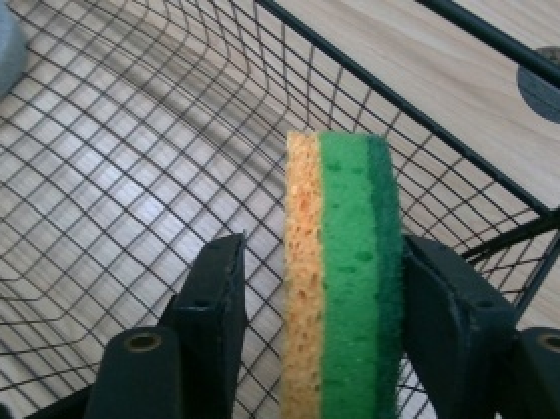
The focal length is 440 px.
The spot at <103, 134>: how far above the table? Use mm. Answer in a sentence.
Relative to the table, the height of the spot at <103, 134> is 0 millimetres.
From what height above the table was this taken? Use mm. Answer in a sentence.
The camera is 197 millimetres above the table.
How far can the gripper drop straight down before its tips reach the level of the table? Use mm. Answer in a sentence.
The tool tip's height over the table is 87 millimetres.
